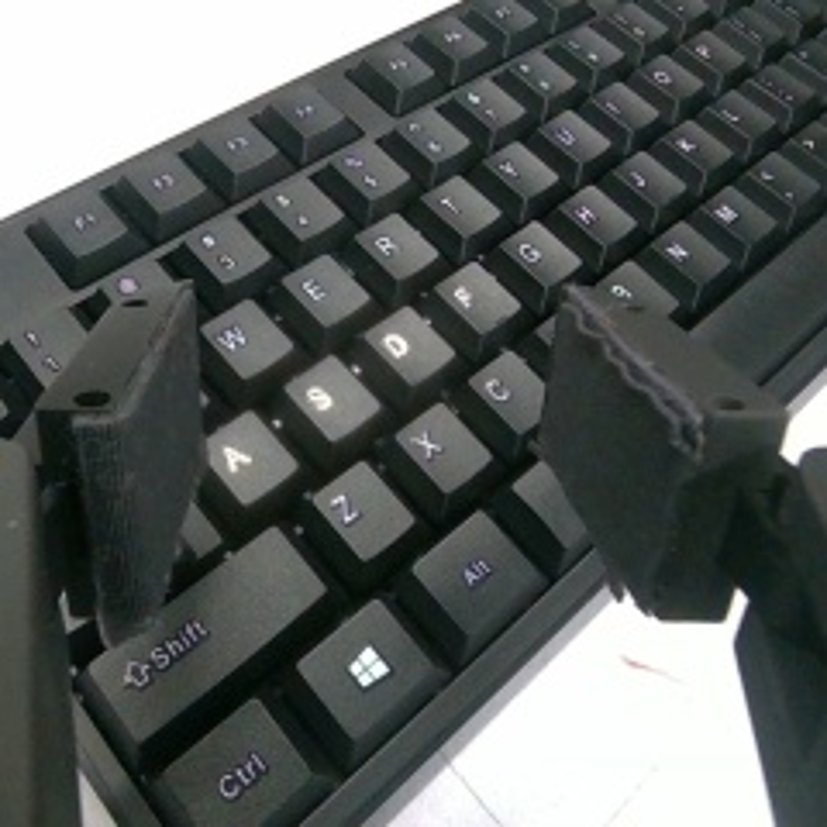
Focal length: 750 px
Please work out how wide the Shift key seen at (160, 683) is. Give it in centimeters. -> A grasp on the Shift key seen at (160, 683) requires a jaw opening of about 1.7 cm.
